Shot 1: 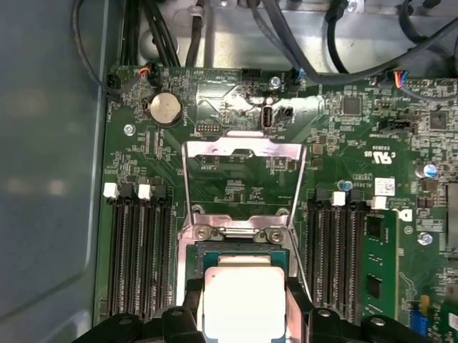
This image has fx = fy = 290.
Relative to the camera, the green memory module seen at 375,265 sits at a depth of 16cm.
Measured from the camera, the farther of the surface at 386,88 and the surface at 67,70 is the surface at 386,88.
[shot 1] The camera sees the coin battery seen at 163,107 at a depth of 18cm.
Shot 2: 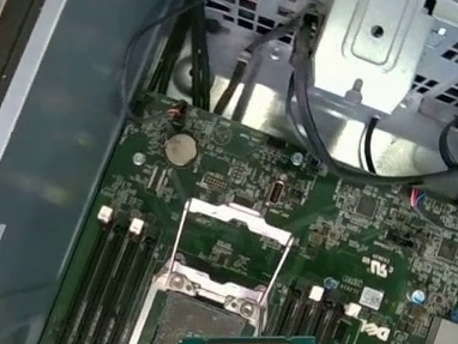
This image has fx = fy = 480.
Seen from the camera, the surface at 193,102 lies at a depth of 32cm.
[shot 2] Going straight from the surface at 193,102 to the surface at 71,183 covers 10cm.
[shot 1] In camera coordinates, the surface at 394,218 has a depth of 15cm.
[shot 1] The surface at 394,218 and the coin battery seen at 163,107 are 15cm apart.
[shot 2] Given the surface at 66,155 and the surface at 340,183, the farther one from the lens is the surface at 340,183.
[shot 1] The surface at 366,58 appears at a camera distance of 20cm.
